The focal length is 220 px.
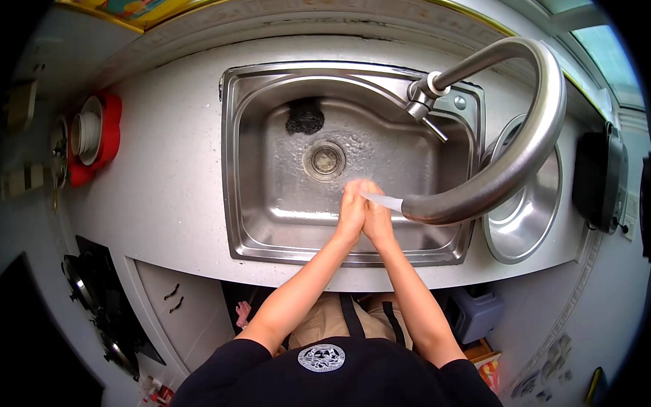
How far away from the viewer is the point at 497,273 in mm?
485

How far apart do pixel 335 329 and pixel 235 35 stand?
2.238ft

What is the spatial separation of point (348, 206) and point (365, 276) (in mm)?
194

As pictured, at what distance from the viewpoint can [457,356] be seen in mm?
236

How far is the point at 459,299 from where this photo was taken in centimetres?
99.9

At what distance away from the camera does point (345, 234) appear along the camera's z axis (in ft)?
1.218

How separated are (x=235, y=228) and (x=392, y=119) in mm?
490

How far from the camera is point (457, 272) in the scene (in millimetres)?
480

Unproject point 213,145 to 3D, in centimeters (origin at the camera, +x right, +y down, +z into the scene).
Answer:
(-24.0, -12.5, 41.8)

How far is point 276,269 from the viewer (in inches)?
19.22

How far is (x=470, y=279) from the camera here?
48.7 cm

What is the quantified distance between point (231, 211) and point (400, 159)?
0.458 metres

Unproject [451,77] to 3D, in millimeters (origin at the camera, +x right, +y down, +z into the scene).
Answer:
(182, -182, 240)

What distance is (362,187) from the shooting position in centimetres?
41.0

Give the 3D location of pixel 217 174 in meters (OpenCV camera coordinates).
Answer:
(-0.234, -0.063, 0.432)

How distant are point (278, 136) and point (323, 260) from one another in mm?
375

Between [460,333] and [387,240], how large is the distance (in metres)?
1.205

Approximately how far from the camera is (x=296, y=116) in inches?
21.70
